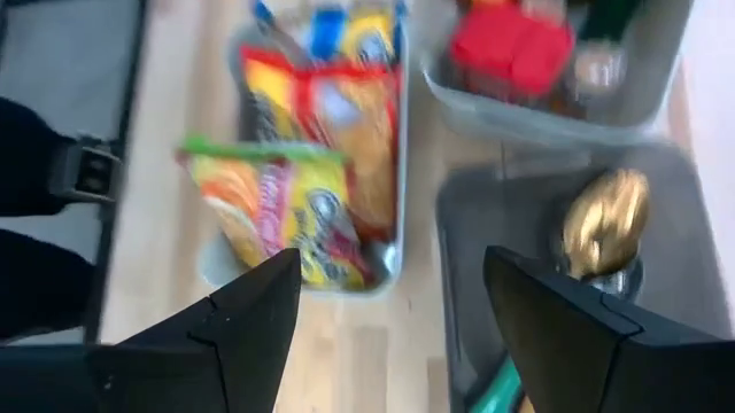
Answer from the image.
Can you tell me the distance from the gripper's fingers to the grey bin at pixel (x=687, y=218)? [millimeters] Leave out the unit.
265
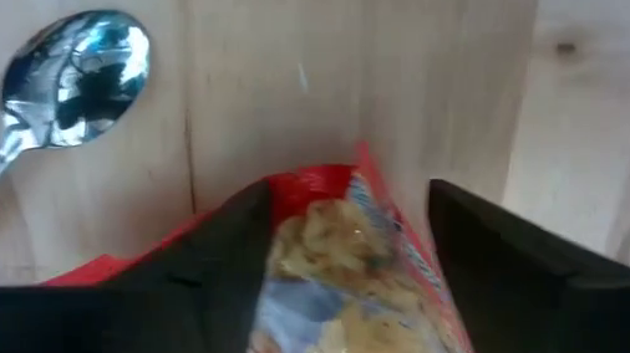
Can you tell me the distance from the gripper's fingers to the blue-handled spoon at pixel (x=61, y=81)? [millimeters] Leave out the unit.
84
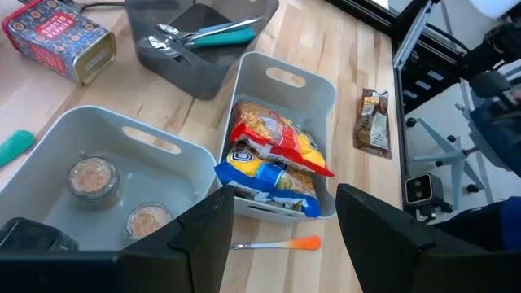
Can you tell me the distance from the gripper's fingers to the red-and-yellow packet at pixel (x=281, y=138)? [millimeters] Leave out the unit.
162
